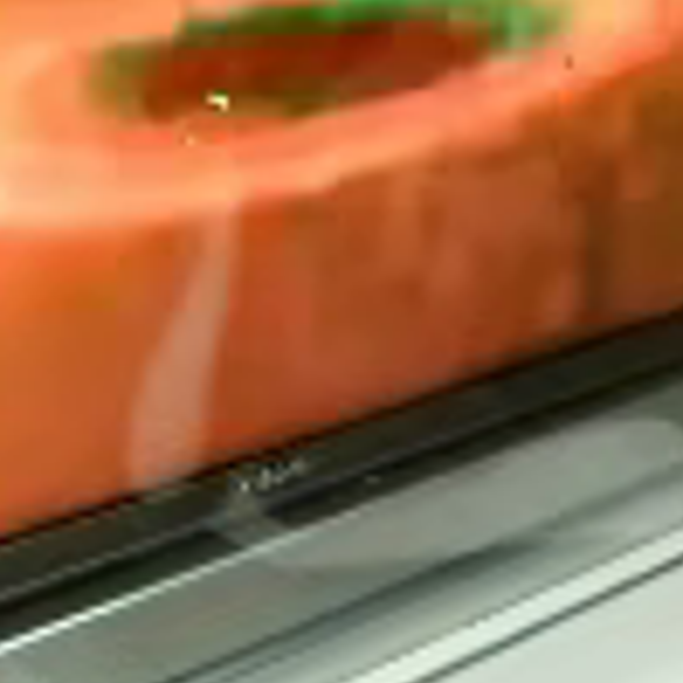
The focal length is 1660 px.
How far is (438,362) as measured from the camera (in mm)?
310

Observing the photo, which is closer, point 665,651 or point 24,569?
point 24,569

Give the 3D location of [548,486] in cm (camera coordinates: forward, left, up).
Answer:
(34.1, -4.2, -3.0)

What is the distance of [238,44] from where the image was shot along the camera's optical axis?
0.852 feet

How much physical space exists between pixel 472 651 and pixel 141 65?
150 millimetres

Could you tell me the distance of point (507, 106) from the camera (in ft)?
0.983

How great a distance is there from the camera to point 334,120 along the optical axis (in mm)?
277

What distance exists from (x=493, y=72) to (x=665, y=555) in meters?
0.130

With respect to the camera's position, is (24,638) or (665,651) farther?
(665,651)

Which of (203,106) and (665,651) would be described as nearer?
(203,106)

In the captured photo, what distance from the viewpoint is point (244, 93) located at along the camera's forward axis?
26.4 centimetres

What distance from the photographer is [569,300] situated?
327 mm

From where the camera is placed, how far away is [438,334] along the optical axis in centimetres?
30.8

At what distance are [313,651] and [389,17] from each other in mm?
118

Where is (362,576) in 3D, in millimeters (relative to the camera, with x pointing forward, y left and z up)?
(316, -4, -45)

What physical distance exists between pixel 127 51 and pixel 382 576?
121mm

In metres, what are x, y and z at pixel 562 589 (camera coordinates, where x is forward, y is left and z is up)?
(0.353, -0.046, -0.053)

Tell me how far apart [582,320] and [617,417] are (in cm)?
2.7

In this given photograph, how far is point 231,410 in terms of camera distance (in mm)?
283

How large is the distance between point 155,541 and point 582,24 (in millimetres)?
119

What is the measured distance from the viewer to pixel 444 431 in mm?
317
